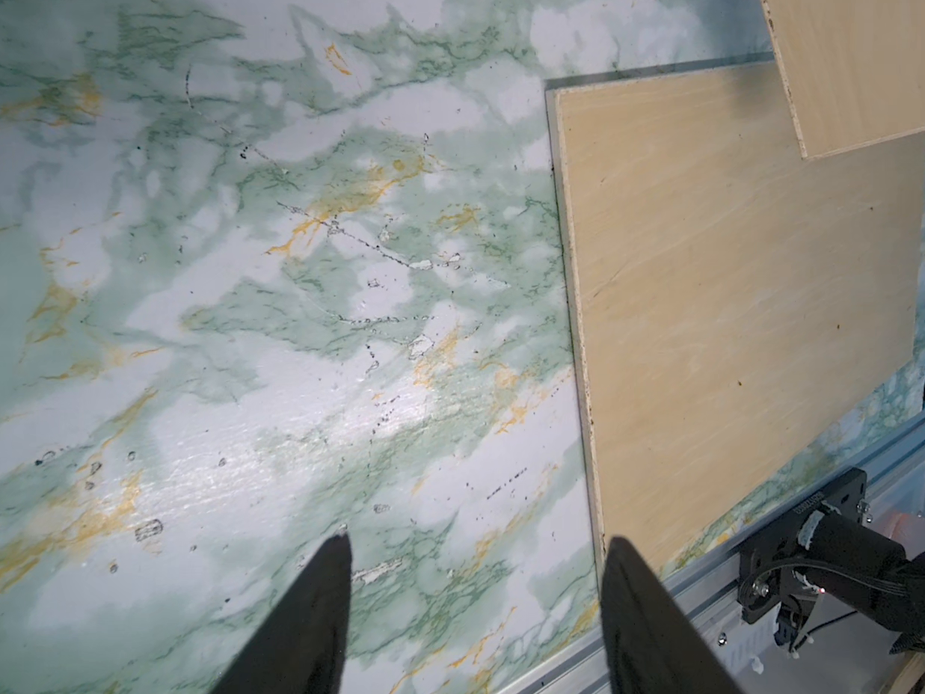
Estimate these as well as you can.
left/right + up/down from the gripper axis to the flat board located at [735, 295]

19.1 cm right and 8.2 cm down

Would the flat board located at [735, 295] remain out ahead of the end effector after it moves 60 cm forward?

no

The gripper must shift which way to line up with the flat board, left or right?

right

